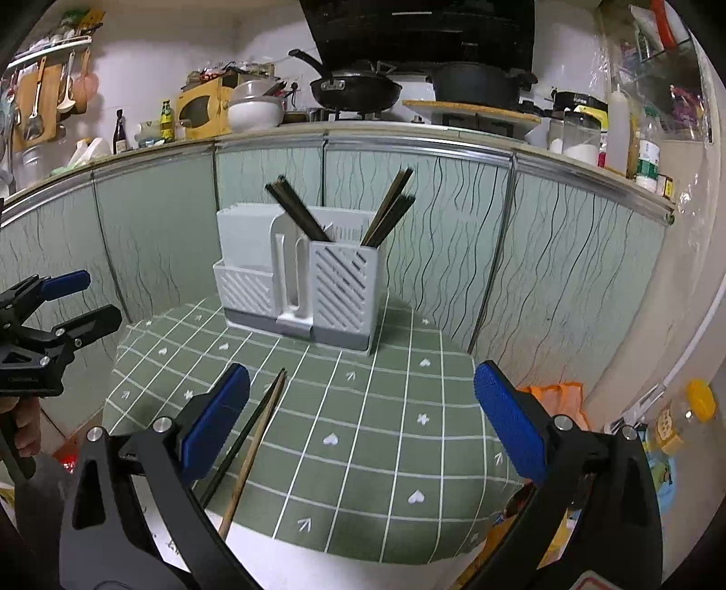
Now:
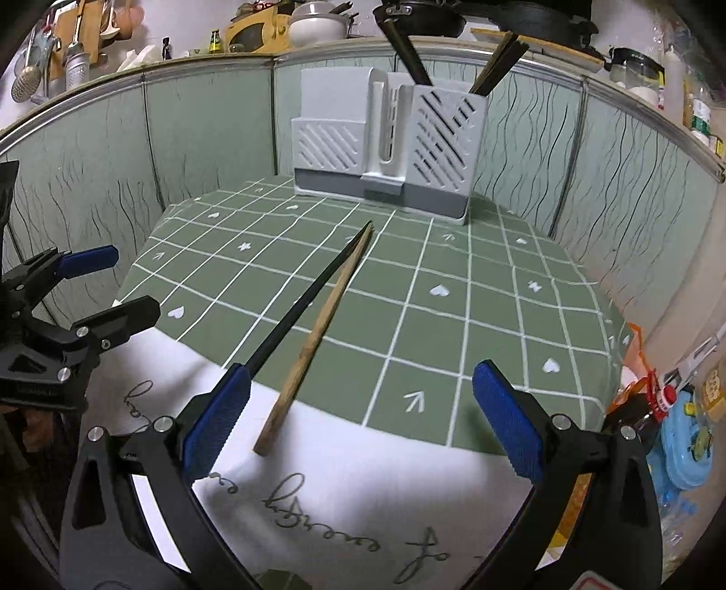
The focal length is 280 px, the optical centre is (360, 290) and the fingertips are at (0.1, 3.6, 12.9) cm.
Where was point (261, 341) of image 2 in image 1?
[209, 481]
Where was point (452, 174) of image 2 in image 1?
[352, 317]
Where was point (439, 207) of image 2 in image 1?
[345, 343]
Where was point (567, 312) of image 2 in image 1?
[449, 442]
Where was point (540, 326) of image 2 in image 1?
[417, 461]
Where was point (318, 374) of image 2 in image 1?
[244, 506]
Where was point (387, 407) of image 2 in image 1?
[287, 527]
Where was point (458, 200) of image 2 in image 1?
[360, 338]
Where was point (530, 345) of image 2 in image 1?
[401, 481]
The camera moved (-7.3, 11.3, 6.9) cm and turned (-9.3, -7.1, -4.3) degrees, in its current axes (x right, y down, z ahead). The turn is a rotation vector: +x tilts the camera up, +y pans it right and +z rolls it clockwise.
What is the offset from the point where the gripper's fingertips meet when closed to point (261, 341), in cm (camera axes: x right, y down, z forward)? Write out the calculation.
Same point in image 1: (209, 481)
Lens distortion: too large to triangulate
Depth by eye ≈ 18.1 cm
Right of the camera ≈ -6.8 cm
Down from the camera ≈ 3.5 cm
From the fingertips = (right, down, depth) − fingertips = (-6.8, 3.5, 18.1) − (0.1, 3.6, 12.9) = (-6.9, -0.1, 5.2) cm
Between the fingers? no
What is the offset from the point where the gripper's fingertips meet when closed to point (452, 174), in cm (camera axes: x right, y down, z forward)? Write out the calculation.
Same point in image 1: (352, 317)
Lens distortion: too large to triangulate
Depth by eye ≈ 29.2 cm
Right of the camera ≈ 10.7 cm
Down from the camera ≈ -13.5 cm
From the fingertips = (right, down, depth) − fingertips = (10.7, -13.5, 29.2) − (0.1, 3.6, 12.9) = (10.6, -17.1, 16.3) cm
Between the fingers? no
